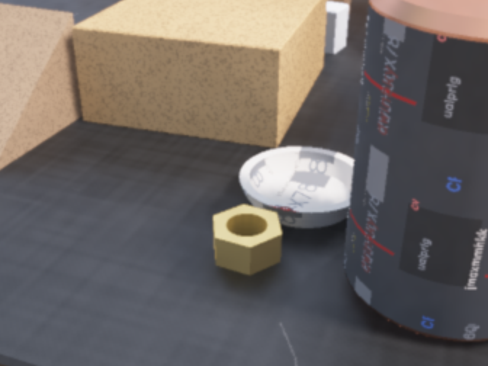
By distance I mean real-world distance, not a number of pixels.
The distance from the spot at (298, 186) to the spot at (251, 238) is 6.2 centimetres.
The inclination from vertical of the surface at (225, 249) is 1°.
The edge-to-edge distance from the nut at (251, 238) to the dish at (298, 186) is 0.6 centimetres.
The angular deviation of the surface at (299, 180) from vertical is 90°.
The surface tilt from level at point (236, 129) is 90°.
